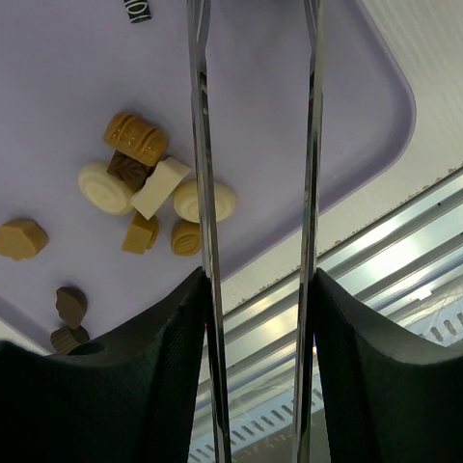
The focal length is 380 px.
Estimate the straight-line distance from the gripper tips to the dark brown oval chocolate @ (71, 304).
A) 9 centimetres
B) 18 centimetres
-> B
